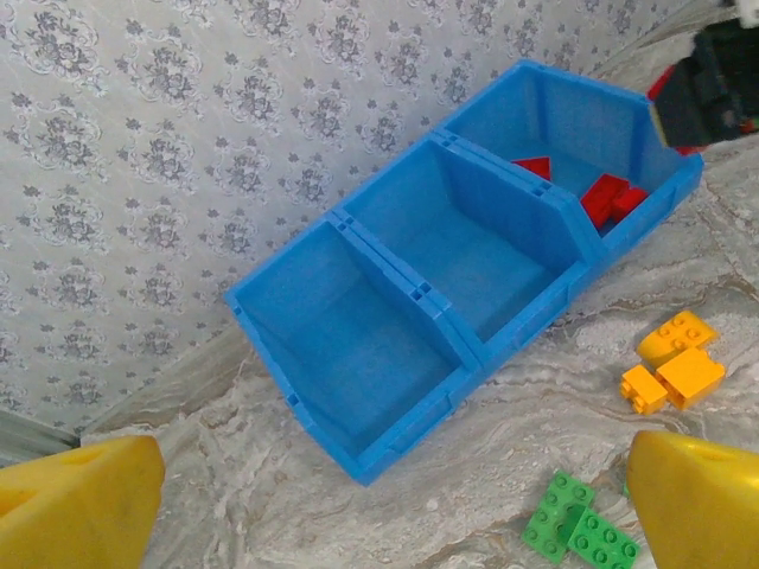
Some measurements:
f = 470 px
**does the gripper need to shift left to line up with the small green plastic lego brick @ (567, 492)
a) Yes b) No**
b

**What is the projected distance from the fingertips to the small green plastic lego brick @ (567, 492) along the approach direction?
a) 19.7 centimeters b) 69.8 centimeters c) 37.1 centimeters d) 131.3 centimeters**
a

